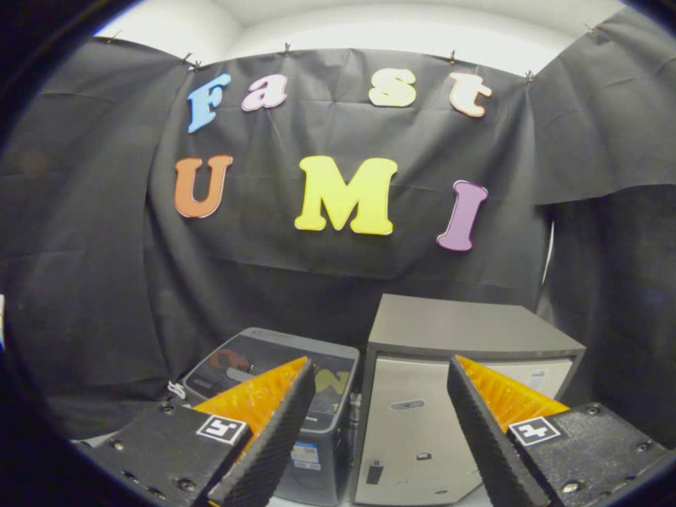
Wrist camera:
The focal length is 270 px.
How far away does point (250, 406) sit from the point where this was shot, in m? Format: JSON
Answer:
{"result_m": 0.092}
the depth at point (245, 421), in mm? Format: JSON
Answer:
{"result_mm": 78}
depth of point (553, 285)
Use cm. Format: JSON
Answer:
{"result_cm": 70.4}
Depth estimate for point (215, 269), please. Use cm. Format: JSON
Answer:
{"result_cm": 111.3}
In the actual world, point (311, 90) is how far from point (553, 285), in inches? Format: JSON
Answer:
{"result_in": 50.8}
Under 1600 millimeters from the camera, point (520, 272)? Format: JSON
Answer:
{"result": true}
